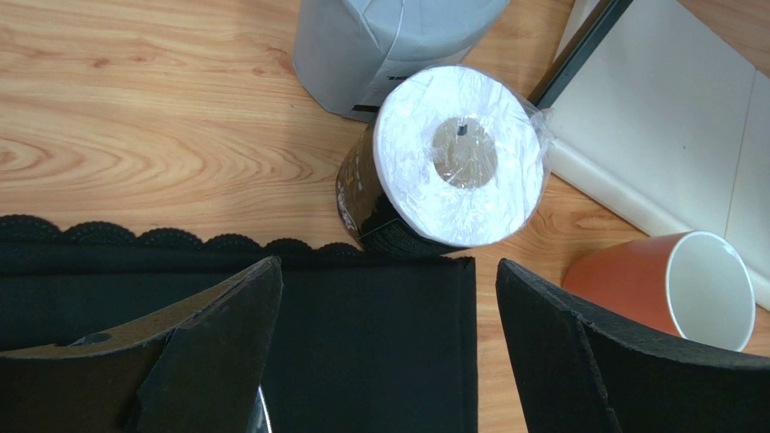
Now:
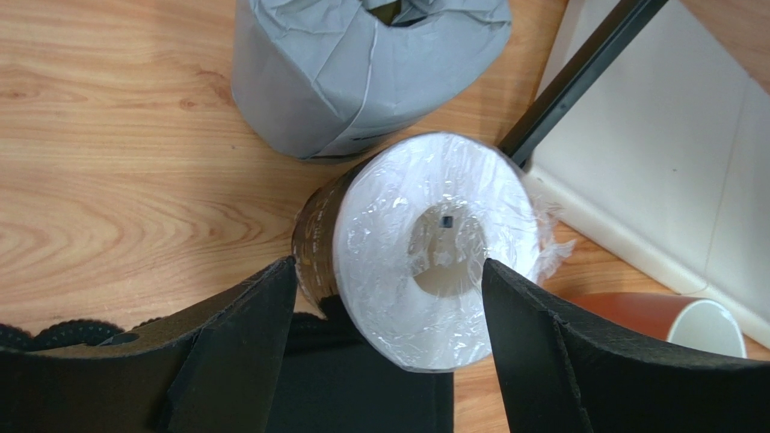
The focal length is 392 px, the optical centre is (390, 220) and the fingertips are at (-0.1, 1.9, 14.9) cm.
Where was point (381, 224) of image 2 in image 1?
[410, 125]
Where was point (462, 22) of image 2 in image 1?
out of view
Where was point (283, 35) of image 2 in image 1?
out of view
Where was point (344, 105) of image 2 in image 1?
[382, 37]
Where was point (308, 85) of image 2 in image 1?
[357, 18]
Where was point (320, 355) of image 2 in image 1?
[358, 272]
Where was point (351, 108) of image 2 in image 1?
[387, 39]
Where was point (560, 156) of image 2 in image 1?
[572, 127]
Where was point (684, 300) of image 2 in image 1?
[682, 234]
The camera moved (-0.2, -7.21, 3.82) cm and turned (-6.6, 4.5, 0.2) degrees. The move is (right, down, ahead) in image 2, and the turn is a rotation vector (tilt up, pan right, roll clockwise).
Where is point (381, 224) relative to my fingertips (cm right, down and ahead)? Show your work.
In image 1: (410, 125)
Lens distortion: small
Without the rotation = (410, 125) rotated by (6.6, -4.5, -0.2) degrees = (379, 76)
Shift in y = 76 - 224 = -148 px
Pixels from centre = 76 - 220 = -144 px
Depth = (focal length · move down - pixels from centre · move ahead) / shift = (392 · (-7.21) - (-144) · 3.82) / (-148) = (-2826.32 - (-550.08)) / (-148) = -2276.24 / (-148) = 15.4 cm
Right of the camera = (x - centre x) · depth / focal length = (381 - 390) · 15.4 / 392 = -0.4 cm
Down from the camera = (y - centre y) · depth / focal length = (224 - 220) · 15.4 / 392 = 0.2 cm
Offset = (right, down, depth) - fingertips = (-0.4, 0.2, 15.4) - (-0.1, 1.9, 14.9) = (-0.3, -1.7, 0.5) cm
Between the fingers? no
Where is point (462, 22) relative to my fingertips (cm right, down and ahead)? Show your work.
In image 1: out of view, so can't triangulate
Estimated depth ≈ 16.0 cm
Right of the camera = (x - centre x) · depth / focal length = (462 - 390) · 16.0 / 392 = 2.9 cm
Down from the camera = (y - centre y) · depth / focal length = (22 - 220) · 16.0 / 392 = -8.1 cm
Offset = (right, down, depth) - fingertips = (2.9, -8.1, 16.0) - (-0.1, 1.9, 14.9) = (3.0, -10.0, 1.1) cm
Between the fingers? no
